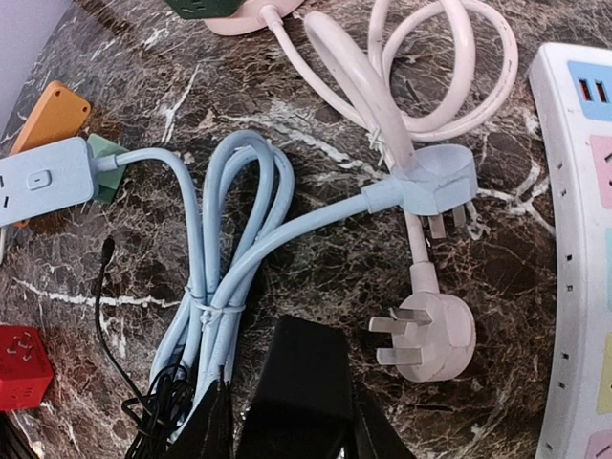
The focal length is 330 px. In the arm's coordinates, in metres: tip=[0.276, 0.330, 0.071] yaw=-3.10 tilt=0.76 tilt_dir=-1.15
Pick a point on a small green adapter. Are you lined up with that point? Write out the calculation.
Small green adapter: at (109, 181)
Going straight down, the gripper lands at: (298, 396)
Error right in the picture ≈ -0.168 m
Error up in the picture ≈ 0.117 m
Picture right, in the arm's axes = (cos(yaw), sin(yaw)) = (cos(-3.10), sin(-3.10)) = (-0.999, -0.042)
Picture up, in the arm's axes = (-sin(yaw), cos(yaw)) = (0.042, -0.999)
Move = error right * picture right + error up * picture up = -0.168 * (-0.999, -0.042) + 0.117 * (0.042, -0.999) = (0.173, -0.110) m
Target = tip + move = (0.276, 0.330) + (0.173, -0.110) = (0.449, 0.220) m
Length of the move = sqrt(0.173^2 + (-0.110)^2) = 0.205 m
Lined up (within 0.02 m)? 0.205 >= 0.02, so no
